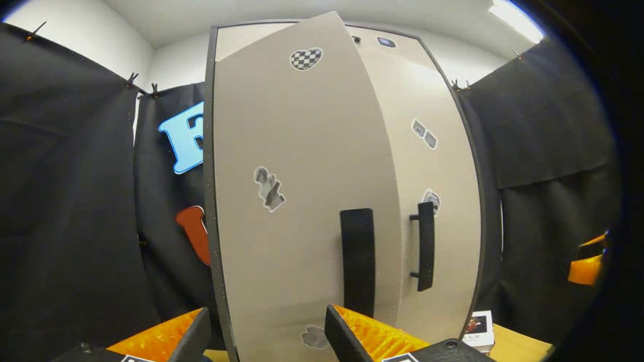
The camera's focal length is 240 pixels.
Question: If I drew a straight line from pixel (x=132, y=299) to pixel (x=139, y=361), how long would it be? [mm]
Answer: Roughly 879 mm

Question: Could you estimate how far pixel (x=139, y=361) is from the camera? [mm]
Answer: Roughly 42 mm

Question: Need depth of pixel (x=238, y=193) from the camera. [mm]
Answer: Roughly 293 mm

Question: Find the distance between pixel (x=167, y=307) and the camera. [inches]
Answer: Roughly 28 in

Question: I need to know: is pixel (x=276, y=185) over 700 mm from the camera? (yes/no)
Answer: No

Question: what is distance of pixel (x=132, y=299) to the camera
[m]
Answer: Roughly 0.54 m

